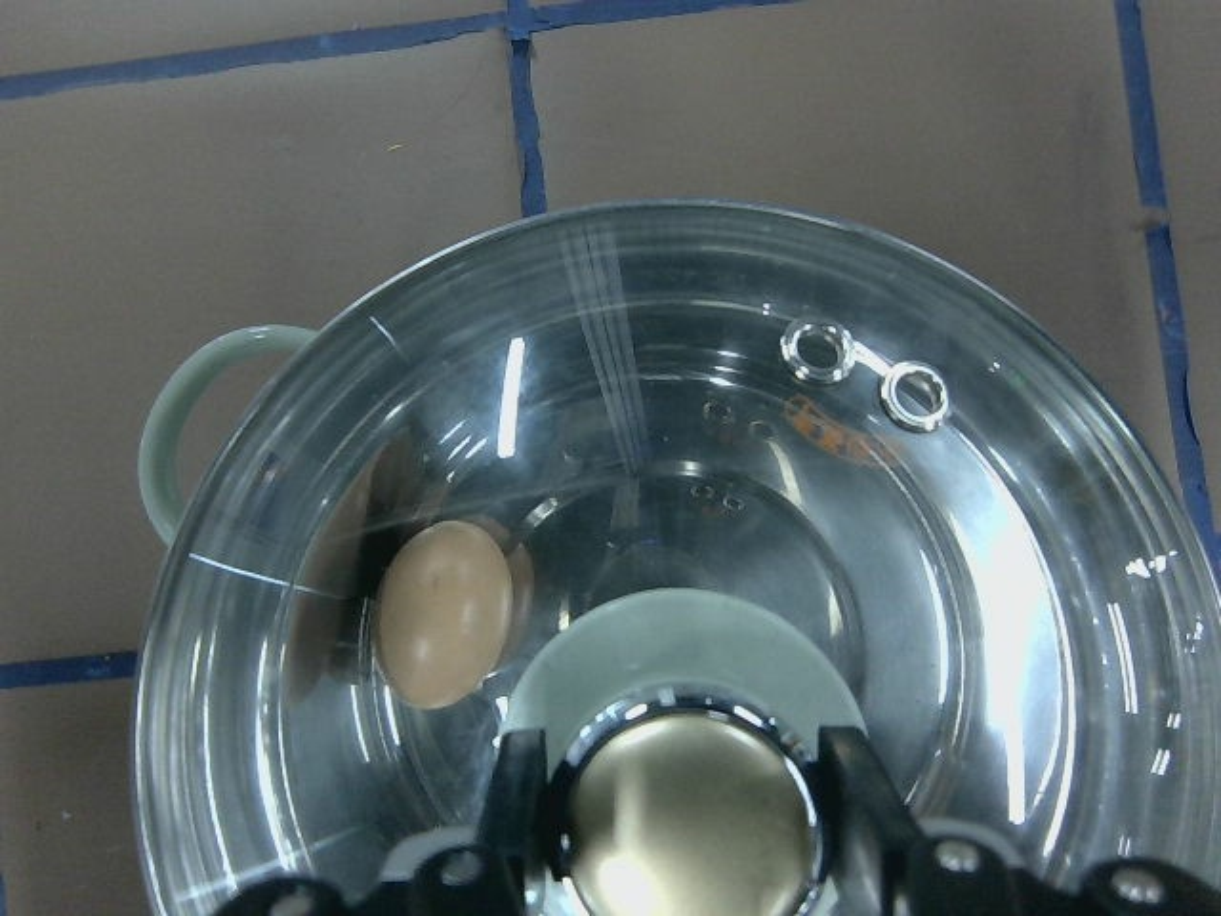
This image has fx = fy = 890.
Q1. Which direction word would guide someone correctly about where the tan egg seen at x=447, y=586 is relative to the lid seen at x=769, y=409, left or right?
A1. left

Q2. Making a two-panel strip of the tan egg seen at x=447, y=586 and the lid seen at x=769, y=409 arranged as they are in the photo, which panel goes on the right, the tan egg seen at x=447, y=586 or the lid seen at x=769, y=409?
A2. the lid

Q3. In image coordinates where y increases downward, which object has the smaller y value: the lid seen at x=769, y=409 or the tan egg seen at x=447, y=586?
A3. the lid

